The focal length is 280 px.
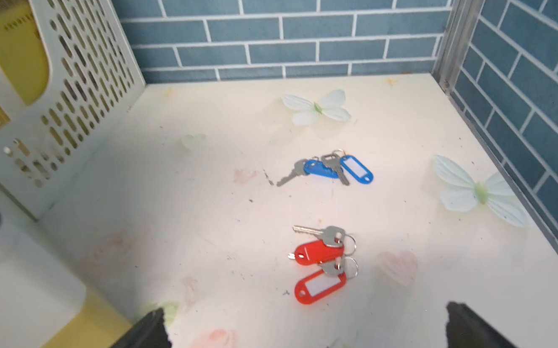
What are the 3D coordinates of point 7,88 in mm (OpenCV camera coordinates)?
(-268, -80, 298)

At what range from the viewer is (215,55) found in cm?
51.6

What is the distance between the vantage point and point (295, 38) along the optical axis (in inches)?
19.08

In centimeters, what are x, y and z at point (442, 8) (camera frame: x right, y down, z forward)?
(26.6, -25.2, 42.9)

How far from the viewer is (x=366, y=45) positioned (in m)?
0.481

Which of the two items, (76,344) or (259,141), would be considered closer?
(76,344)

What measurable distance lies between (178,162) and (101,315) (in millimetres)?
203

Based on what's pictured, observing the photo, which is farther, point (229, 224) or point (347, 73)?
point (347, 73)

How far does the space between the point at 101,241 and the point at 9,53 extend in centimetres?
19.4

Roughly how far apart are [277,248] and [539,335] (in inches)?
8.92

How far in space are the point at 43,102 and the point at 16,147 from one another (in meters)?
0.054

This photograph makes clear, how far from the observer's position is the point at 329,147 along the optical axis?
379 mm

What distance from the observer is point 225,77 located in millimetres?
544

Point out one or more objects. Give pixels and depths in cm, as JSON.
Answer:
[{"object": "tabletop", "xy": [197, 209], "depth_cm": 32.6}]

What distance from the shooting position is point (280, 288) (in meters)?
0.263

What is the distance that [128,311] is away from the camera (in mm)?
261

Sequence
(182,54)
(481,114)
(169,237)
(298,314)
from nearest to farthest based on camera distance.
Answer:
(298,314), (169,237), (481,114), (182,54)

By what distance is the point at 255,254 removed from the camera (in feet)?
0.938
